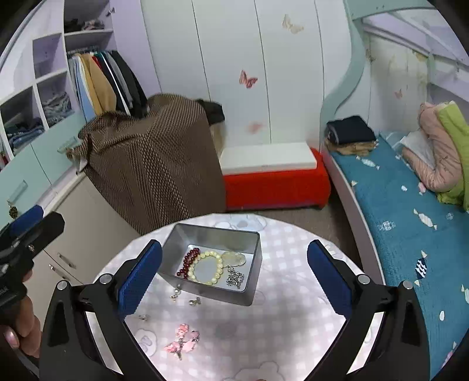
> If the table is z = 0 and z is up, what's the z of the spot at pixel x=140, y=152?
8.0 centimetres
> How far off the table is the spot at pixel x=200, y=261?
0.0 centimetres
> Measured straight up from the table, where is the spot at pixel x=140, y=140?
12.2 centimetres
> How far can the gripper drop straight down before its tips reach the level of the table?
16.5 centimetres
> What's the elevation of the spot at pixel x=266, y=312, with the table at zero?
0.0 centimetres
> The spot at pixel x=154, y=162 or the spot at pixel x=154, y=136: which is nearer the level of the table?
the spot at pixel x=154, y=162
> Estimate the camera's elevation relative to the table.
27.3 centimetres
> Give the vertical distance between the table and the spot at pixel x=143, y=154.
7.1 centimetres
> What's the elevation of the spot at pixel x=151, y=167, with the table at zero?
1.7 centimetres
